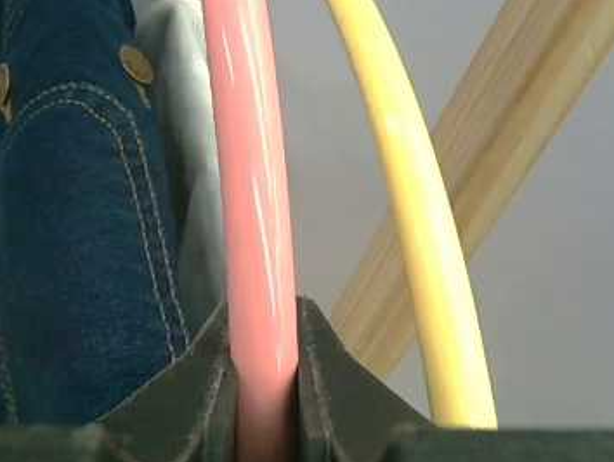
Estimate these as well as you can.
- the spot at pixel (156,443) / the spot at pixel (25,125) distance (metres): 0.168
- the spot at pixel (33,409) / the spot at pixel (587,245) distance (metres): 0.334
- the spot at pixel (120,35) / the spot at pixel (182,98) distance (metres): 0.037
